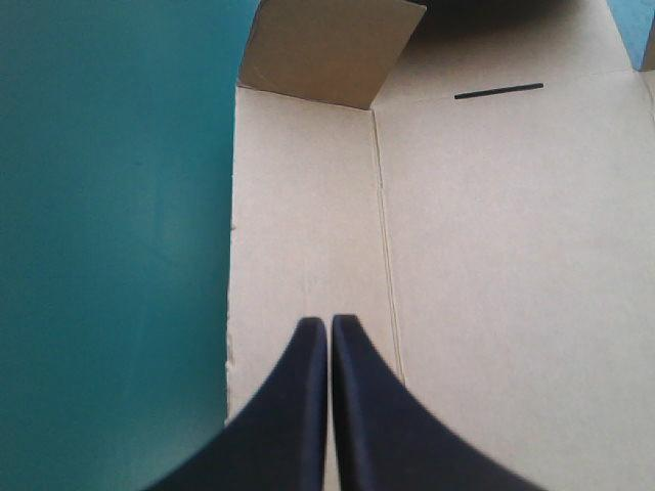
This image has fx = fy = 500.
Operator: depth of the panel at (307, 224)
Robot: Close to 316 mm.
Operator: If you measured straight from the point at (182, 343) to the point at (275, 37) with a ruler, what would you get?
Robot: It's about 195 mm.
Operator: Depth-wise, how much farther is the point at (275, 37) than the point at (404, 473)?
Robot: I'd say 251 mm.
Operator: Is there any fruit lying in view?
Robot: No, none is visible.
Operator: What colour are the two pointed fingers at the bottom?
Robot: Dark, almost black
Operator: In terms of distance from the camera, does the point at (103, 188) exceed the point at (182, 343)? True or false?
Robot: True
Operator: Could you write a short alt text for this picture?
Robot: Dark gripper fingers reach over an opened-out piece of cardboard on a teal surface.
